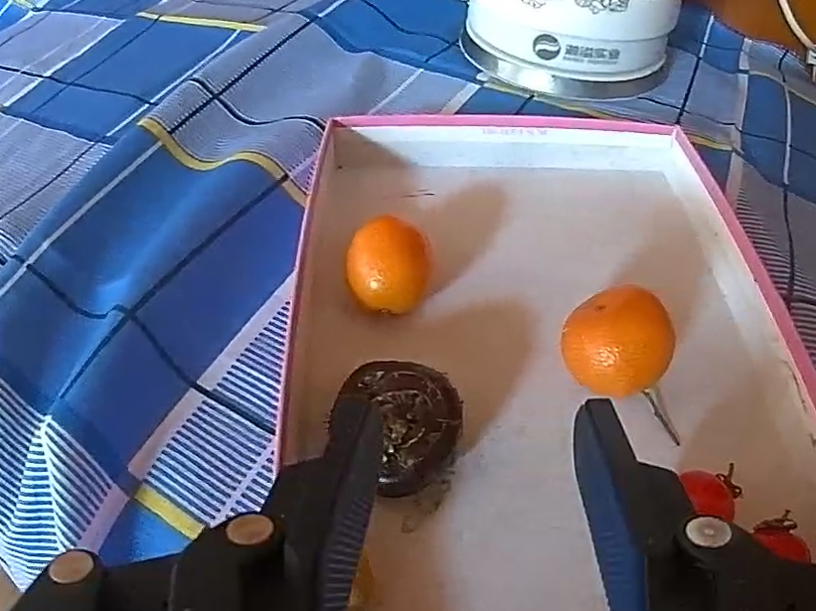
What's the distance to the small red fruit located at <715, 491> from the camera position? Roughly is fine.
17 centimeters.
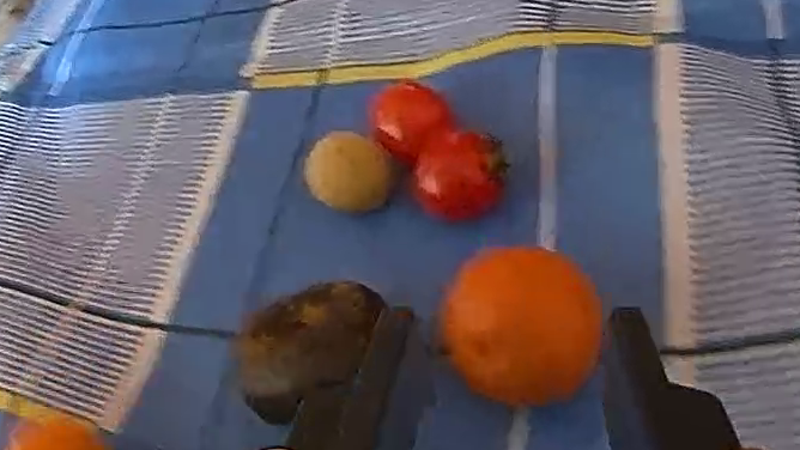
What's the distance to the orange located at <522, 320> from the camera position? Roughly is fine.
16 centimeters.
